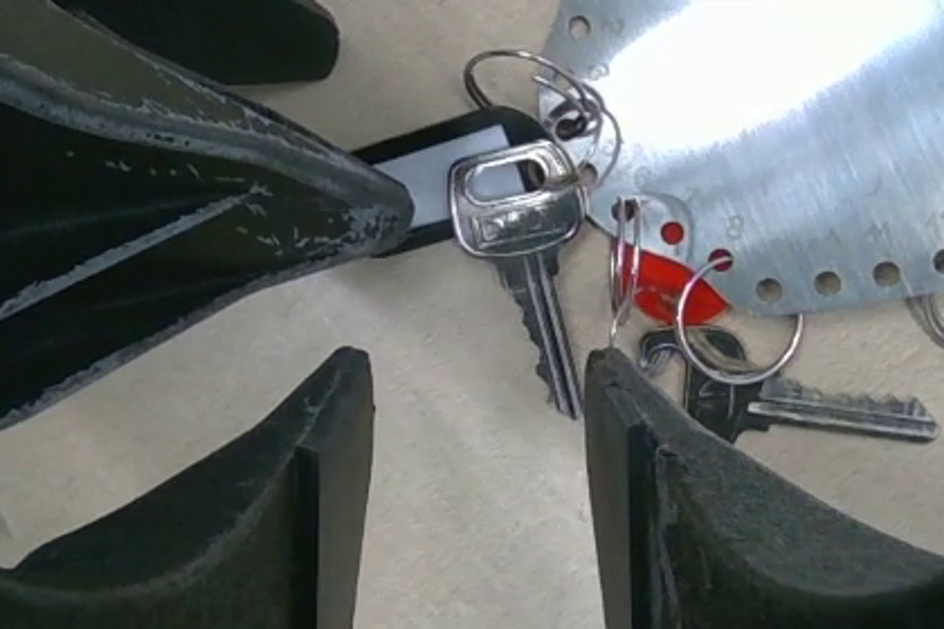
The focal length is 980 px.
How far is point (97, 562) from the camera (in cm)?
6.9
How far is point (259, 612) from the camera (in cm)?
7.5
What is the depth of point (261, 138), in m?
0.130
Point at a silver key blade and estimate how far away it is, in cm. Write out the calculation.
Pixel: (888, 418)
Edge pixels: (760, 397), (937, 425)
Apparent span = √((937 − 760)² + (425 − 397)²) = 179 px
Actual span ≈ 3.0 cm
Distance from the camera = focal length × actual span ÷ apparent span = 980 × 3.0 ÷ 179 = 16.4 cm
